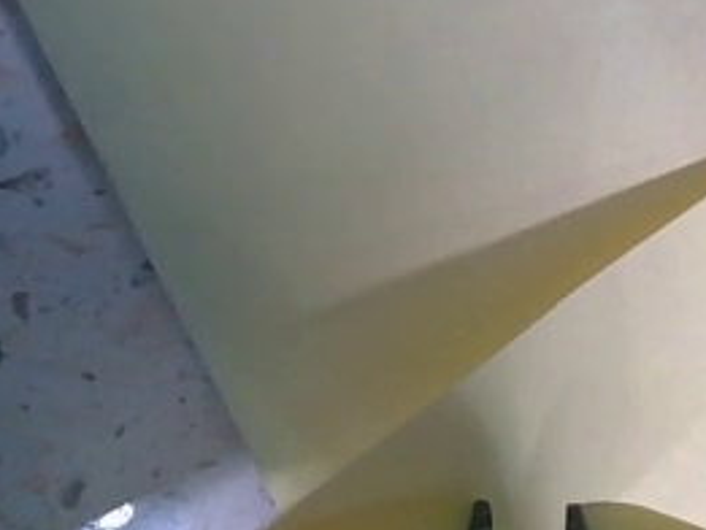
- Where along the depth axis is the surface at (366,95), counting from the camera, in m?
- 0.096 meters
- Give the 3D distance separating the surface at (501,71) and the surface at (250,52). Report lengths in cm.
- 2.3 centimeters
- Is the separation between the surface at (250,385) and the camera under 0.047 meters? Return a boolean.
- false
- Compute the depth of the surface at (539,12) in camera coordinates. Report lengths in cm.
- 9.5 centimeters
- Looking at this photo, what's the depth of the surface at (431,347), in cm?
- 10.8 centimeters
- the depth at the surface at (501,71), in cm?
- 9.8 centimeters
